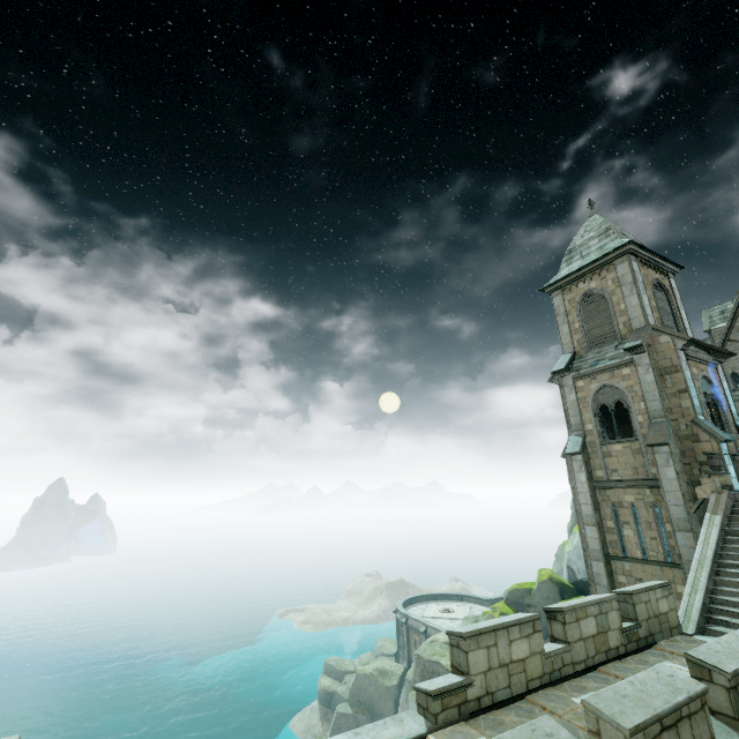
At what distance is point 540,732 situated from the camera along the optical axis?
4.60 meters

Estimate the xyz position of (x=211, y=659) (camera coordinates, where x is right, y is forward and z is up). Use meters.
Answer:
(-26.90, 63.06, -49.56)

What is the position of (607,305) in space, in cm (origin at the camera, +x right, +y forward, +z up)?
(1384, 2145, 372)

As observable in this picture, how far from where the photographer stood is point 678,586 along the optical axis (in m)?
16.3

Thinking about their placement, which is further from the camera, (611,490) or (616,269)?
(616,269)

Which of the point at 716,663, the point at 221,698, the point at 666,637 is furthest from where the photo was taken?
the point at 221,698

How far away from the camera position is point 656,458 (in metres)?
17.2

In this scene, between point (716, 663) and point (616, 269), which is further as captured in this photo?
point (616, 269)

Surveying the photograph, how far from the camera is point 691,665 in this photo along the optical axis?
6551 millimetres

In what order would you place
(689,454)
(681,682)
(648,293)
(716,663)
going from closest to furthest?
(681,682)
(716,663)
(689,454)
(648,293)

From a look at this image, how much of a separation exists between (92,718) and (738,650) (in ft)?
258

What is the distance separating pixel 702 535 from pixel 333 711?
4554 centimetres

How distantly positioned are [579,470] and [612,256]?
12.3 m

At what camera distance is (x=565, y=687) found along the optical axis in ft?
27.3

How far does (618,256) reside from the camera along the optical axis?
21062mm

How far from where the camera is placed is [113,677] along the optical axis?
72.4 meters

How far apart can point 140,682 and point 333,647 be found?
3254 cm

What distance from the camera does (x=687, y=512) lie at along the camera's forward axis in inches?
626

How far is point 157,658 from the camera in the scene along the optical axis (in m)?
77.9

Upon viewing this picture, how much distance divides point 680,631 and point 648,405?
33.5 feet

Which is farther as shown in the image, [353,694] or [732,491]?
[353,694]

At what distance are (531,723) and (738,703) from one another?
428 centimetres

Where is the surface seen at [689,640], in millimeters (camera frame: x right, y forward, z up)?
(9302, 10727, -7861)
